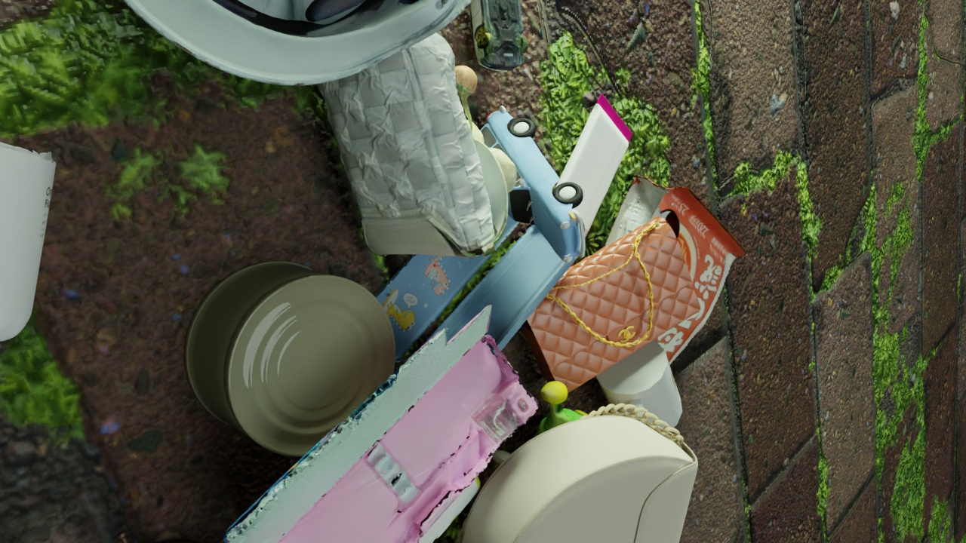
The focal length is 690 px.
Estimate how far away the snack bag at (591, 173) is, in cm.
71.0
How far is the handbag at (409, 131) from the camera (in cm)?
52.2
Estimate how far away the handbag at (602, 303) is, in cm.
68.7
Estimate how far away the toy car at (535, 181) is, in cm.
58.1
